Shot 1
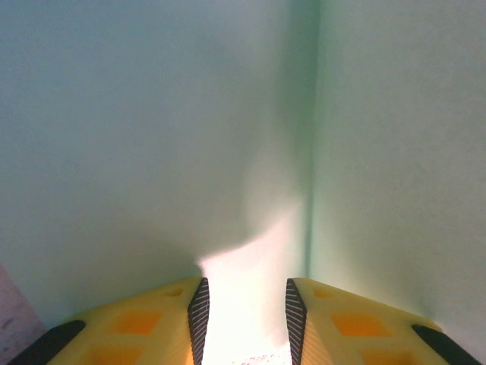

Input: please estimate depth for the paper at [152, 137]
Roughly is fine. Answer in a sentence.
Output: Measured from the camera, the paper at [152, 137] is 7 centimeters away.
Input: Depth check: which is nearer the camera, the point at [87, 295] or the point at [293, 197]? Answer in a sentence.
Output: Comparing how far the point at [87, 295] and the point at [293, 197] are from the camera, the nearer is the point at [87, 295].
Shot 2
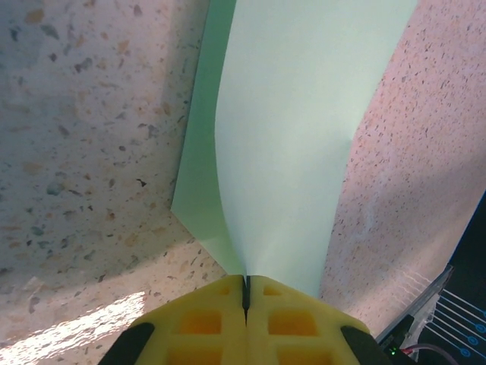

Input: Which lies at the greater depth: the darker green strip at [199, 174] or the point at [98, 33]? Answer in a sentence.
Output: Between the point at [98, 33] and the darker green strip at [199, 174], the one that lies farther from the camera is the darker green strip at [199, 174].
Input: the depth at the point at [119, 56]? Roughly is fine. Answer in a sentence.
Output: Measured from the camera, the point at [119, 56] is 7 centimeters away.
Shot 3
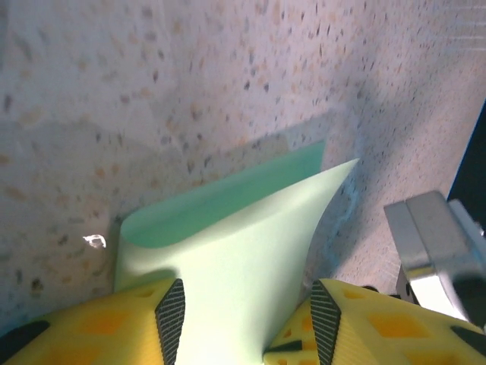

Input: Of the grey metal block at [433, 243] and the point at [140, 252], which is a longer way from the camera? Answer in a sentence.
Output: In this photo, of the grey metal block at [433, 243] and the point at [140, 252], the more distant one is the grey metal block at [433, 243].
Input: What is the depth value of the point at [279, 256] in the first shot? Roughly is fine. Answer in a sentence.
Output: From where the picture was taken, the point at [279, 256] in the first shot is about 11 centimeters away.
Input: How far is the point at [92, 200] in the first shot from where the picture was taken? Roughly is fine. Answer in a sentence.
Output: The point at [92, 200] in the first shot appears at a camera distance of 6 centimeters.
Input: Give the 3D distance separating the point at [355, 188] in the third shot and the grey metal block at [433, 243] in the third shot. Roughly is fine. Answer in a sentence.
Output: Measured in 3D, the distance from the point at [355, 188] in the third shot to the grey metal block at [433, 243] in the third shot is 7 centimeters.
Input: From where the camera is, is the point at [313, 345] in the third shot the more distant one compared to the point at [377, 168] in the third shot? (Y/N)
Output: N.
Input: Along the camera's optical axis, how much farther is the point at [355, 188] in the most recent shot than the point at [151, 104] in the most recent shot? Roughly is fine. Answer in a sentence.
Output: The point at [355, 188] in the most recent shot is farther from the camera than the point at [151, 104] in the most recent shot by 11 centimeters.
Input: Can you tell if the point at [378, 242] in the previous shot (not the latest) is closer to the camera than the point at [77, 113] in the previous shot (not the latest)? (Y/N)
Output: N.
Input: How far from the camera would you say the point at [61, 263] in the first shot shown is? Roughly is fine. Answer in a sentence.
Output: The camera sees the point at [61, 263] in the first shot shown at a depth of 6 centimeters.
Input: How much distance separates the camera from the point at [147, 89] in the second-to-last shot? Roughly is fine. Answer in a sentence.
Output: As far as I can tell, the point at [147, 89] in the second-to-last shot is 8 centimeters from the camera.
